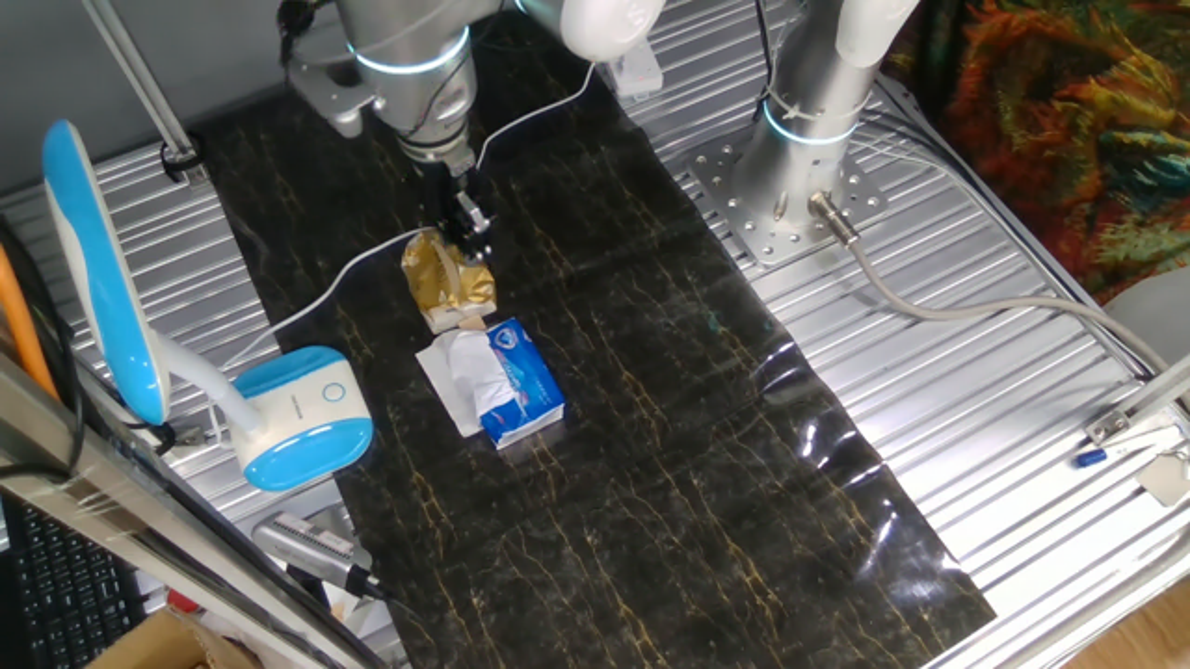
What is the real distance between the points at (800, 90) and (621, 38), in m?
0.446
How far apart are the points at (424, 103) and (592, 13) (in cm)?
18.0
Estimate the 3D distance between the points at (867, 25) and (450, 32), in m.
0.473
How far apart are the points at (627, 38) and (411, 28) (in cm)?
16.5
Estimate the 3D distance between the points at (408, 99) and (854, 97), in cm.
57.0
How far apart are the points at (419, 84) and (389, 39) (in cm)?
5.2
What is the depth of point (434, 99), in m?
0.725
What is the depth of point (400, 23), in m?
0.649
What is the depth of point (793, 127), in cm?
108.3
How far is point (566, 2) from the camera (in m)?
0.623
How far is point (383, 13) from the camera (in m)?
0.641
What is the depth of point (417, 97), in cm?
71.8
